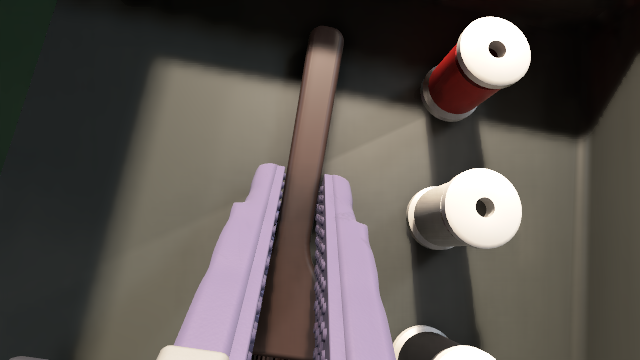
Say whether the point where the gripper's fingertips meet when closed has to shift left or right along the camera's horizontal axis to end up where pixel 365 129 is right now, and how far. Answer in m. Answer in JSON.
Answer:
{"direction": "right", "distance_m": 0.029}

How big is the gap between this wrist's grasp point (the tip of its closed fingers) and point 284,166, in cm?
1.4

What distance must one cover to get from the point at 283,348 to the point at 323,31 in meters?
0.13

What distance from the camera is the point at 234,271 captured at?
0.317 feet

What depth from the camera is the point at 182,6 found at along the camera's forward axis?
0.18 metres

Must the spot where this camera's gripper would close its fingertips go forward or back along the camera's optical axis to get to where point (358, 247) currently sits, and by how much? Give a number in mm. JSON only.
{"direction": "back", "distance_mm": 51}

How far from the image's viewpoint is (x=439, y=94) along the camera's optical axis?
17.4 centimetres

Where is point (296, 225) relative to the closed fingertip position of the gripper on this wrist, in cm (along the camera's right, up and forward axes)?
(-0.2, -1.5, -0.9)

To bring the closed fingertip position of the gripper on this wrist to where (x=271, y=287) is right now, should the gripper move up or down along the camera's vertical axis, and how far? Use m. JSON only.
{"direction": "down", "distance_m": 0.038}

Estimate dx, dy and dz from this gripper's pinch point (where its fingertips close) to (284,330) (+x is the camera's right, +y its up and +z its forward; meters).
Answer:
(-0.006, -0.054, -0.017)

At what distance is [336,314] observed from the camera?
0.09 m

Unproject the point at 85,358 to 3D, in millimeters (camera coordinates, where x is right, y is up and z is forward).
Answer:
(-90, -68, 153)

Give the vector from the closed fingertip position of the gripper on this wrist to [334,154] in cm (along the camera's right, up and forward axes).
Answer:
(1.4, 1.5, 1.1)

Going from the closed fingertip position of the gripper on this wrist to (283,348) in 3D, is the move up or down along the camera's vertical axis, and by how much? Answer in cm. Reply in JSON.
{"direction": "down", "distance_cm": 6.0}

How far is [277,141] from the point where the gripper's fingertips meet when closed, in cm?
2.5

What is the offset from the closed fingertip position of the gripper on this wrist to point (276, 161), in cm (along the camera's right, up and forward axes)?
(-1.1, 1.1, 0.7)

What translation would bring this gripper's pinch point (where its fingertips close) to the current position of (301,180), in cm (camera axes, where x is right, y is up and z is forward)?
(0.0, 0.3, -0.5)

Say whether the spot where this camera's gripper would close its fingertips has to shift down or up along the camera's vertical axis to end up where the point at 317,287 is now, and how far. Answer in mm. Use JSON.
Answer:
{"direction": "down", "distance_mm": 28}
